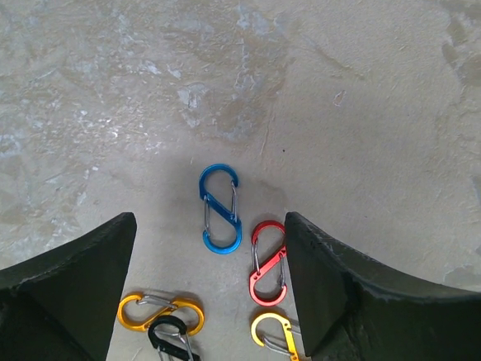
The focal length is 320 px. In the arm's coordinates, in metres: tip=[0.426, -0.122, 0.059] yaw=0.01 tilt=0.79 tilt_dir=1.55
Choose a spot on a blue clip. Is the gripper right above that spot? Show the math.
Blue clip: pixel (220, 210)
Spot straight below the gripper: (210, 206)
Gap right in the image ≈ 0.006 m
Gap up in the image ≈ -0.002 m
Image right, in the arm's axes = (cos(yaw), sin(yaw)) = (cos(0.01), sin(0.01)) = (1.000, 0.010)
Image up, in the arm's axes = (-sin(yaw), cos(yaw)) = (-0.010, 1.000)
Move = gap right × image right + gap up × image up = 0.006 × (1.000, 0.010) + (-0.002) × (-0.010, 1.000) = (0.006, -0.002) m
New position = tip + move = (0.426, -0.122) + (0.006, -0.002) = (0.432, -0.124) m
Distance to move = √(0.006² + (-0.002)²) = 0.006 m
Lined up (within 0.02 m)? 0.006 < 0.02, so yes
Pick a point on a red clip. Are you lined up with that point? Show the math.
Red clip: pixel (268, 263)
Spot straight below the gripper: (210, 206)
Gap right in the image ≈ 0.034 m
Gap up in the image ≈ -0.034 m
Image right, in the arm's axes = (cos(yaw), sin(yaw)) = (cos(0.01), sin(0.01)) = (1.000, 0.010)
Image up, in the arm's axes = (-sin(yaw), cos(yaw)) = (-0.010, 1.000)
Move = gap right × image right + gap up × image up = 0.034 × (1.000, 0.010) + (-0.034) × (-0.010, 1.000) = (0.034, -0.034) m
New position = tip + move = (0.426, -0.122) + (0.034, -0.034) = (0.460, -0.156) m
Distance to move = √(0.034² + (-0.034)²) = 0.048 m
Lined up (within 0.02 m)? 0.048 ≥ 0.02, so no
